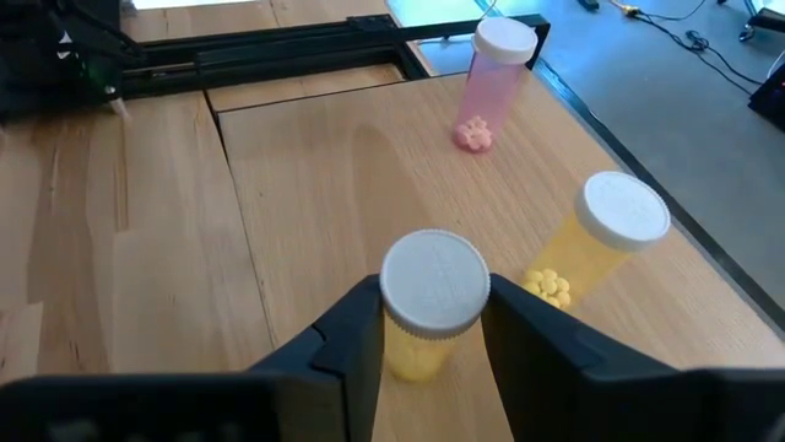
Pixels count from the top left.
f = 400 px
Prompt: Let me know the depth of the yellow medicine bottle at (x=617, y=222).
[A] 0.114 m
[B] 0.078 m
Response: [A] 0.114 m

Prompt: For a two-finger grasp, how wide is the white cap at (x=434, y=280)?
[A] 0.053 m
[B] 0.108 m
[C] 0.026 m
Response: [C] 0.026 m

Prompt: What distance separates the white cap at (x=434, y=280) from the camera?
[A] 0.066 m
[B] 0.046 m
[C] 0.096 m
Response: [C] 0.096 m

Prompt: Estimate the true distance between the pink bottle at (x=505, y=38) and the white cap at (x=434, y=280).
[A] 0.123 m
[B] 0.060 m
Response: [A] 0.123 m

